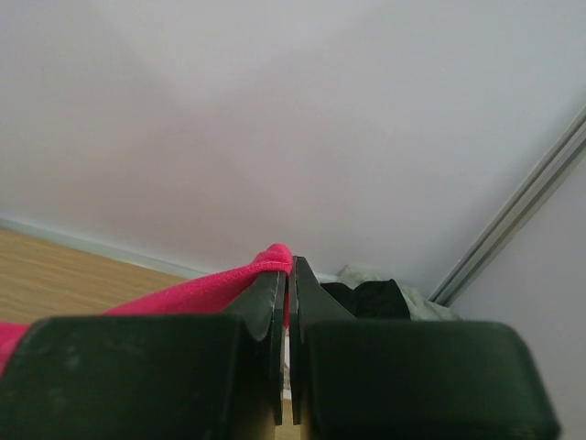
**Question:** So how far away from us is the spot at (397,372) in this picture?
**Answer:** 32 millimetres

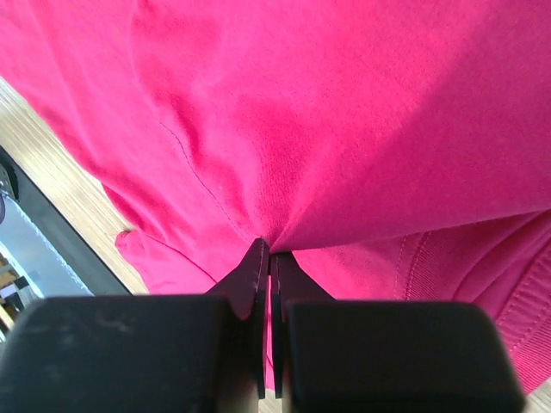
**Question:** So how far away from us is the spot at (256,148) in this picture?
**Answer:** 145 millimetres

